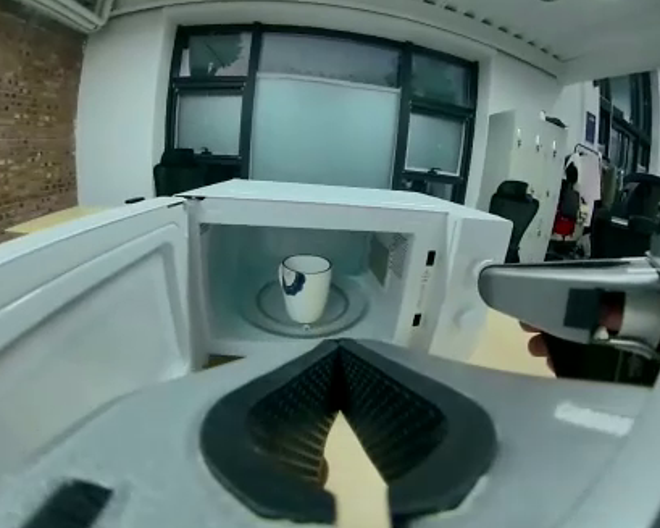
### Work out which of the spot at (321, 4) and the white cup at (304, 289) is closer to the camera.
The white cup at (304, 289)

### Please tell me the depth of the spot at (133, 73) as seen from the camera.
5.2 feet

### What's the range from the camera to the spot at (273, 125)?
7.3 feet

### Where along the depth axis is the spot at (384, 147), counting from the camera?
7.8 feet

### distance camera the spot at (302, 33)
6.1 feet

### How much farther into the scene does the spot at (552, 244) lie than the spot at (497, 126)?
1.5 feet

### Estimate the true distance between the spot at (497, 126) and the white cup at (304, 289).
9.2 feet

